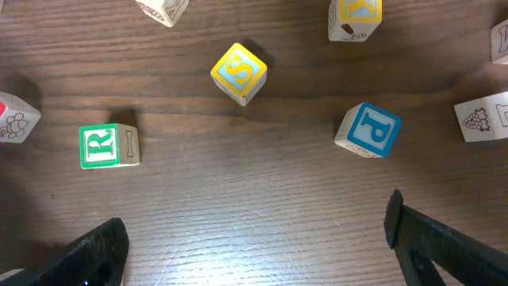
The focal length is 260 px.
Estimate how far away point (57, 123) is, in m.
0.21
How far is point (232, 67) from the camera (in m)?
0.18
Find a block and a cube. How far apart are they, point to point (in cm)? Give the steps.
Block: at (239, 71), depth ≈ 18.1 cm
Cube: at (108, 140), depth ≈ 17.9 cm
Difference across the image ≈ 10.3 cm
Depth difference = 18.1 − 17.9 = 0.2 cm
Total distance = √(difference across the image² + depth difference²) = √(10.3² + 0.2²) = 10.3 cm
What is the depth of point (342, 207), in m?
0.20
